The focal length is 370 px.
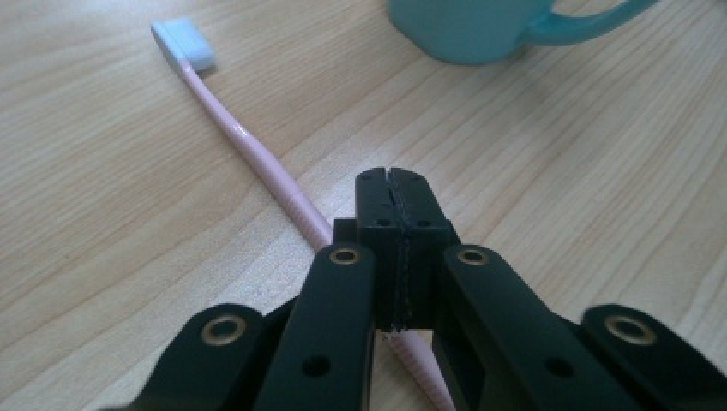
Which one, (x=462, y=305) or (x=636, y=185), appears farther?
(x=636, y=185)

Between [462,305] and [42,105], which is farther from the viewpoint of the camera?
[42,105]

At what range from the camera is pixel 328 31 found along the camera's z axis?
6.77 inches

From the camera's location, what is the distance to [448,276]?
7.3 centimetres

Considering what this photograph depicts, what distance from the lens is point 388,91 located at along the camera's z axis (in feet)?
0.526

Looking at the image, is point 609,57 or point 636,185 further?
point 609,57

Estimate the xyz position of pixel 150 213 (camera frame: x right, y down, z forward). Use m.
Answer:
(-0.076, 0.003, 0.132)

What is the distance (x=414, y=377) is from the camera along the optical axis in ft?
0.355

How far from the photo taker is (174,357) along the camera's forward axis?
0.180 ft

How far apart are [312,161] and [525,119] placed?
0.304 feet

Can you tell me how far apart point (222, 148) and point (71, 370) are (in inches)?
3.38

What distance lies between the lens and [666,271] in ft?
0.447

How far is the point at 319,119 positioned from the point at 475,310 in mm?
111

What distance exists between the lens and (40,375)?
0.110m

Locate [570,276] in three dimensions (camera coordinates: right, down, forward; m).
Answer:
(0.074, 0.025, 0.133)

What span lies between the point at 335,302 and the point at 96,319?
9.8 centimetres

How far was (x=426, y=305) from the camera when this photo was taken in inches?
3.28

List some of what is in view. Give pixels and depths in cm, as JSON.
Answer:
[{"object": "toothbrush handle", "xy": [249, 149], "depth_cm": 14.0}, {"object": "cup", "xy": [479, 26], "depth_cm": 14.5}]
